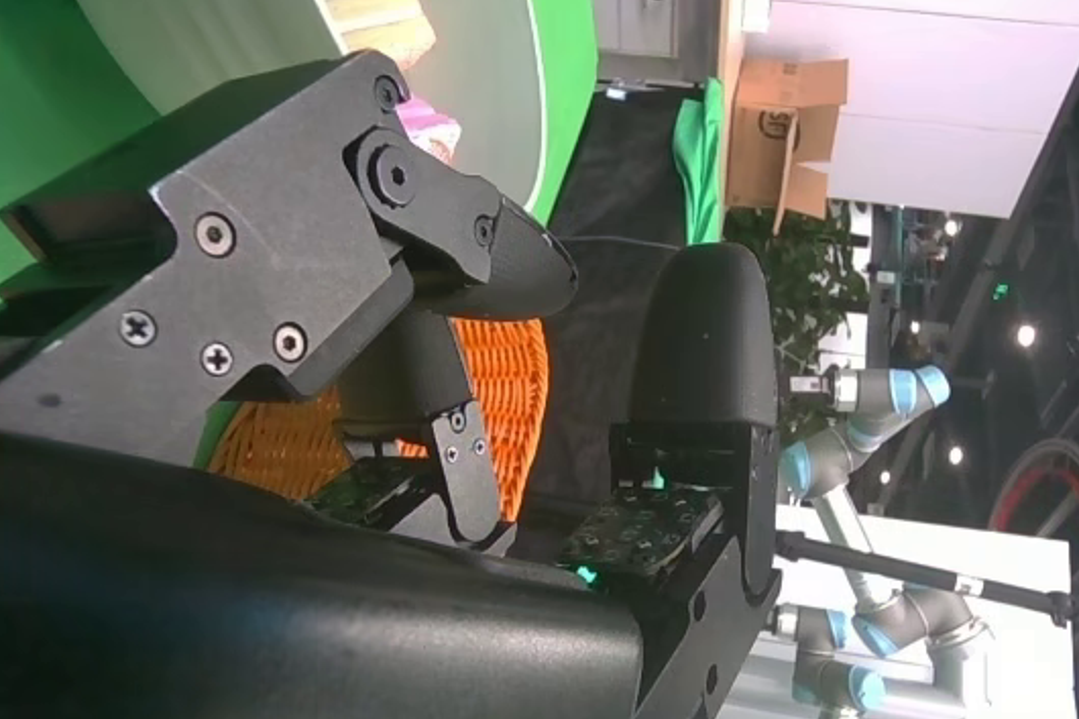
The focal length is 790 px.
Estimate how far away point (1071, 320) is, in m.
6.01
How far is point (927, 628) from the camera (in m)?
1.78
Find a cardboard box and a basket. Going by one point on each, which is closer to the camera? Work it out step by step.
Cardboard box: pixel (790, 102), depth ≈ 247.8 cm
Basket: pixel (279, 449), depth ≈ 32.0 cm
Comparison: 32.0 < 247.8
Closer: basket
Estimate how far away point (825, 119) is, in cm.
254.6
